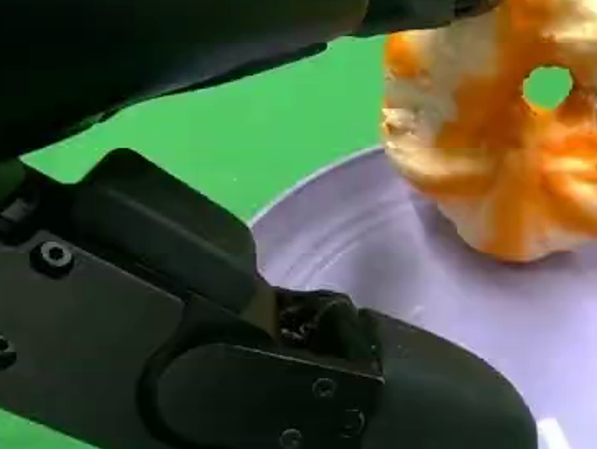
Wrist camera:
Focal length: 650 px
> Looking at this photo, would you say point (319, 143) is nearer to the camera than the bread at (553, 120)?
No
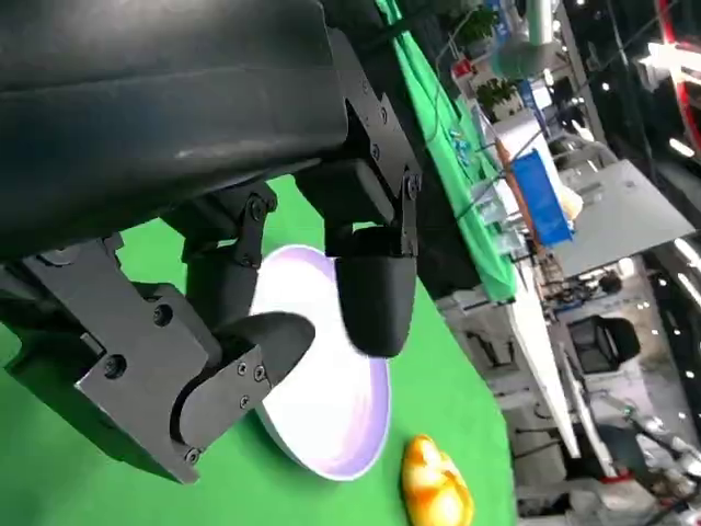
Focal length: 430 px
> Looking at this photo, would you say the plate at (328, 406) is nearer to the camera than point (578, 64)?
Yes
